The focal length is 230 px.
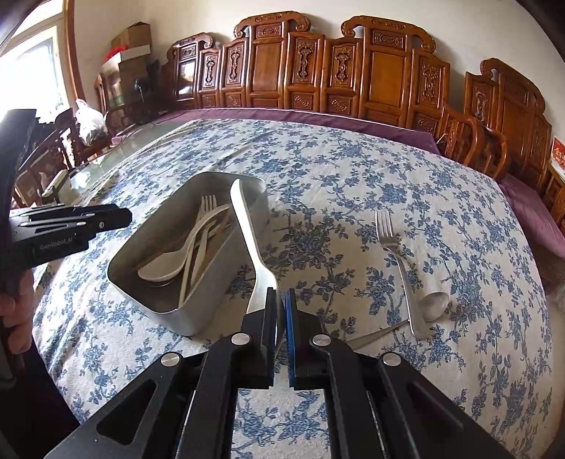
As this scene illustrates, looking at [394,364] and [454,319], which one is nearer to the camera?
[394,364]

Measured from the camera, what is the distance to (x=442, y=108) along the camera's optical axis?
0.810 meters

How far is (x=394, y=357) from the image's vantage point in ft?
0.212

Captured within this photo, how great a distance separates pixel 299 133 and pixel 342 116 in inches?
28.11

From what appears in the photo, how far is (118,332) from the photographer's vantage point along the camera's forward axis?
18.6 centimetres

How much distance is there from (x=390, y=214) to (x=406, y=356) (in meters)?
0.210

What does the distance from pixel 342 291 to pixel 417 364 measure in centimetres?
11.4

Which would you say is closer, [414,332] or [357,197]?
[414,332]

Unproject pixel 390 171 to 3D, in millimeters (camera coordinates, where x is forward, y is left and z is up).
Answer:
(410, -219, 121)

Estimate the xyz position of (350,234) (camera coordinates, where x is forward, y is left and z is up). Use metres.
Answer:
(0.287, -0.089, -0.006)

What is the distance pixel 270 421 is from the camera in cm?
13.5

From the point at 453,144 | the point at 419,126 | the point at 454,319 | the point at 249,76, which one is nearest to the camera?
the point at 454,319

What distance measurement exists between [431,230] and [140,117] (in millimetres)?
1966

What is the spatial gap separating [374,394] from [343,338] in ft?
0.458

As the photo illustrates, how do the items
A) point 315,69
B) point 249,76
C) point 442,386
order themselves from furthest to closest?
point 249,76 → point 315,69 → point 442,386

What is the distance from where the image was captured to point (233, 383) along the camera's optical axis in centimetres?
5.9

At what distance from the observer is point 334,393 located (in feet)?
0.171

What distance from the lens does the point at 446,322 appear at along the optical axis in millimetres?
184

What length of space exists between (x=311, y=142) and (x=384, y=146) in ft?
0.634

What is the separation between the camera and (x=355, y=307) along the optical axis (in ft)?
0.695

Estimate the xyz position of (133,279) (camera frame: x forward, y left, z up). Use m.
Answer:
(0.218, 0.176, -0.057)

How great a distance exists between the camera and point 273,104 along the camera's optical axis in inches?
48.29

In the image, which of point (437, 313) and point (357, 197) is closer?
point (437, 313)
